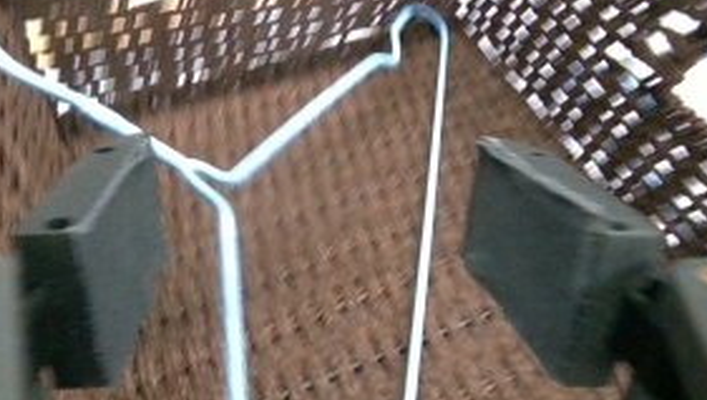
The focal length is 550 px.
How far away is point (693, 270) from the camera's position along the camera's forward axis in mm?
81

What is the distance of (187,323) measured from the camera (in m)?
0.224

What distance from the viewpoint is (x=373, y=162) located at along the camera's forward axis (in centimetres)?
28.6

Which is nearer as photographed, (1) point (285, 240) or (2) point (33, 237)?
(2) point (33, 237)

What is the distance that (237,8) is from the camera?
0.282 m

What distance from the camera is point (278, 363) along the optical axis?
8.61 inches

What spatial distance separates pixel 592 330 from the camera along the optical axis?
0.289 ft

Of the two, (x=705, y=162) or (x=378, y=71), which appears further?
(x=378, y=71)

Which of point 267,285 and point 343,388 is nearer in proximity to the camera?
point 343,388

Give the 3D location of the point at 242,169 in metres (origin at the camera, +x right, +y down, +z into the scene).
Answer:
(-0.057, -0.015, 0.274)

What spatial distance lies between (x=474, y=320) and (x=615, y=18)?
145 millimetres

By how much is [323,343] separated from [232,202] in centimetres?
8.3

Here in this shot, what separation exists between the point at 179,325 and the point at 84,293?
0.158m

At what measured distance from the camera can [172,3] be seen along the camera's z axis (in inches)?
10.28

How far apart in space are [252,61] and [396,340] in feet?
0.577

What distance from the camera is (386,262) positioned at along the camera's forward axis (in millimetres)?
252

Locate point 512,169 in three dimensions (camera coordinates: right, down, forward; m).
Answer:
(0.028, -0.005, 0.103)

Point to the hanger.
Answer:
(232, 303)
